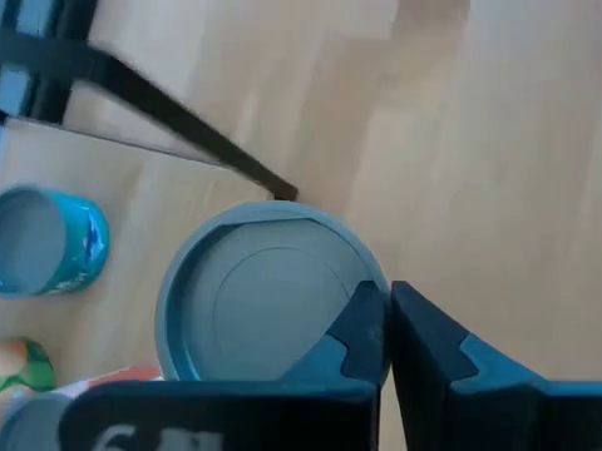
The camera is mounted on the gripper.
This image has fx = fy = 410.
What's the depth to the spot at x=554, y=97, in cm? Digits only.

24.2

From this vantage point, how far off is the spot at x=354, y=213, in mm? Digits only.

270

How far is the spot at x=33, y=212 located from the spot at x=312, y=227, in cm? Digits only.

21.0

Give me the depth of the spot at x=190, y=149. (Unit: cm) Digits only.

30.8

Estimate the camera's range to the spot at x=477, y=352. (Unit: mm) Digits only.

64

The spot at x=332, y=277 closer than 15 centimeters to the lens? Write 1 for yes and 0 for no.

1

